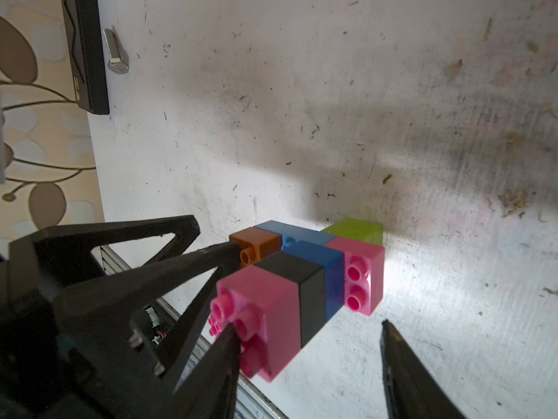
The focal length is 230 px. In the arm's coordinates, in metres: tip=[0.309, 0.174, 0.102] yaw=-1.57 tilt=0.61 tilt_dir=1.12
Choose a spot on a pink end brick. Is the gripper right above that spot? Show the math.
Pink end brick: at (363, 255)
Spot straight below the gripper: (357, 283)
Gap right in the image ≈ 0.001 m
Gap up in the image ≈ 0.015 m
Image right, in the arm's axes = (cos(yaw), sin(yaw)) = (cos(-1.57), sin(-1.57)) = (0.001, -1.000)
Image up, in the arm's axes = (-sin(yaw), cos(yaw)) = (1.000, 0.001)
Move = gap right · image right + gap up · image up = 0.001 · (0.001, -1.000) + 0.015 · (1.000, 0.001) = (0.015, -0.001) m
Target = tip + move = (0.309, 0.174) + (0.015, -0.001) = (0.324, 0.173) m
Length of the move = √(0.015² + (-0.001)²) = 0.015 m
Lined up (within 0.02 m)? 0.015 < 0.02, so yes
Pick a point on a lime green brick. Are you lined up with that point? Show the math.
Lime green brick: at (353, 229)
Spot straight below the gripper: (357, 283)
Gap right in the image ≈ -0.019 m
Gap up in the image ≈ 0.017 m
Image right, in the arm's axes = (cos(yaw), sin(yaw)) = (cos(-1.57), sin(-1.57)) = (0.001, -1.000)
Image up, in the arm's axes = (-sin(yaw), cos(yaw)) = (1.000, 0.001)
Move = gap right · image right + gap up · image up = -0.019 · (0.001, -1.000) + 0.017 · (1.000, 0.001) = (0.017, 0.019) m
Target = tip + move = (0.309, 0.174) + (0.017, 0.019) = (0.326, 0.193) m
Length of the move = √(0.017² + 0.019²) = 0.025 m
Lined up (within 0.02 m)? 0.025 ≥ 0.02, so no
